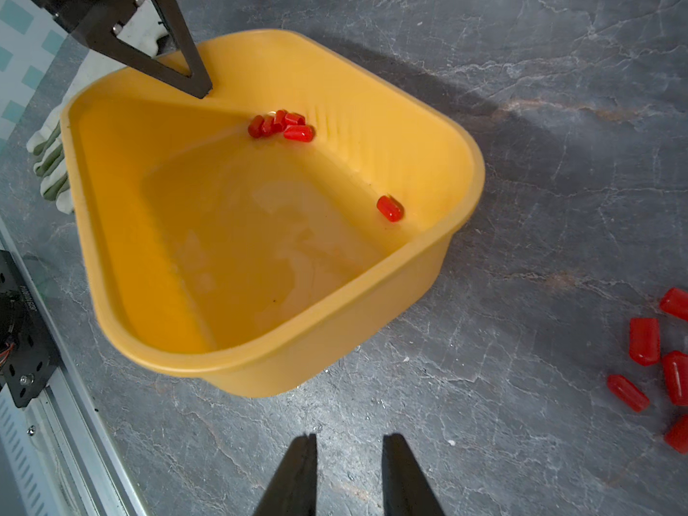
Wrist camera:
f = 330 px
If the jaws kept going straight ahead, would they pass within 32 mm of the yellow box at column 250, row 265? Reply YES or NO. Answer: NO
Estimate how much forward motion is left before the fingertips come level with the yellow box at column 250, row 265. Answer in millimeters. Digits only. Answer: 139
